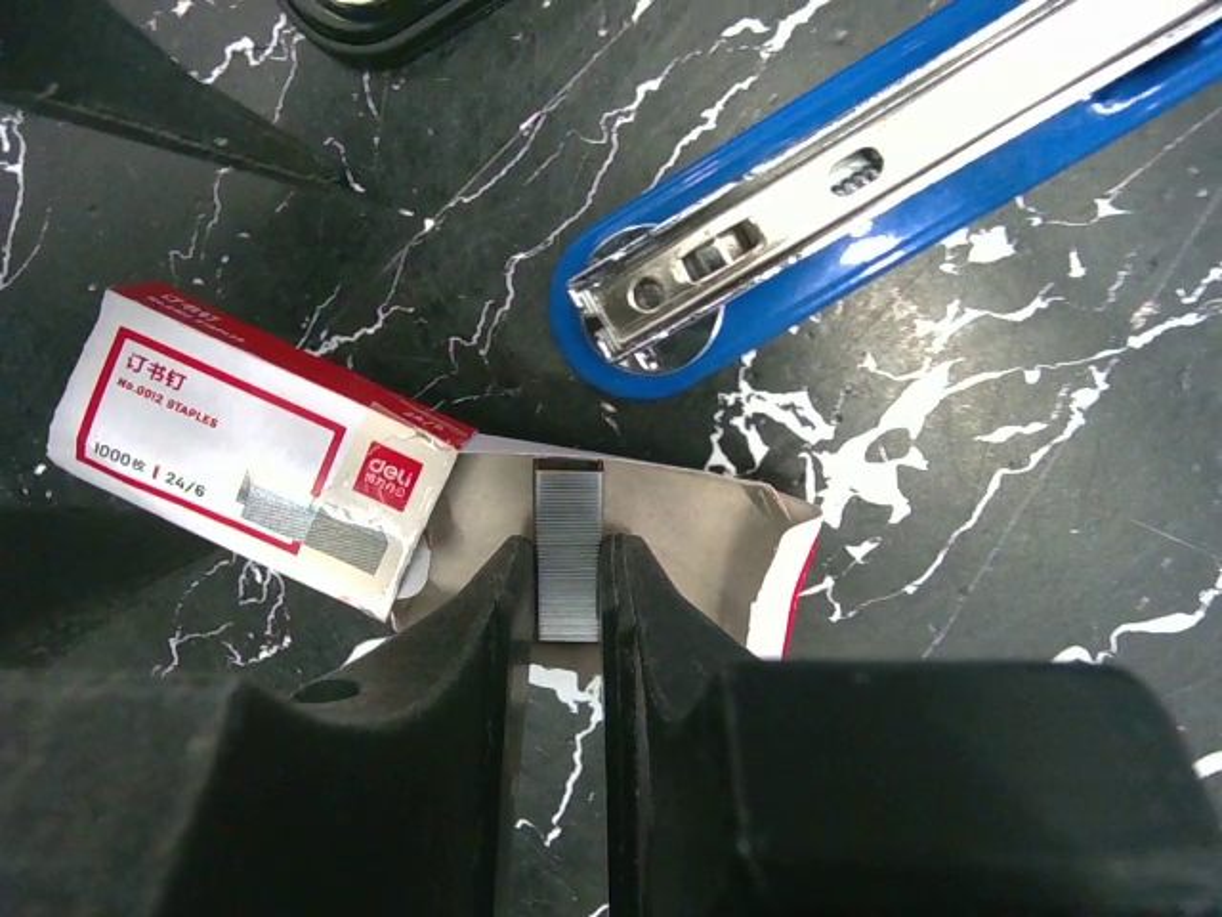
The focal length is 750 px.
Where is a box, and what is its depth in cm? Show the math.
Position in the image: (193, 415)
Endpoints: (78, 361), (424, 523)
Size in the image = sqrt((424 - 78)^2 + (523 - 361)^2) = 382 px
Actual size: about 6.7 cm
Distance = focal length * actual size / size in the image = 750 * 6.7 / 382 = 13.2 cm
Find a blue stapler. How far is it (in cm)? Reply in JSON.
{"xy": [990, 96], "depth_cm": 11.0}
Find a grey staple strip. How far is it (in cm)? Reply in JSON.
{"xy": [566, 495], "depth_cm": 13.8}
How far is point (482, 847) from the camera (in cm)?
6.7
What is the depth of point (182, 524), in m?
0.138
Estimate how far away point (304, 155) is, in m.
0.139
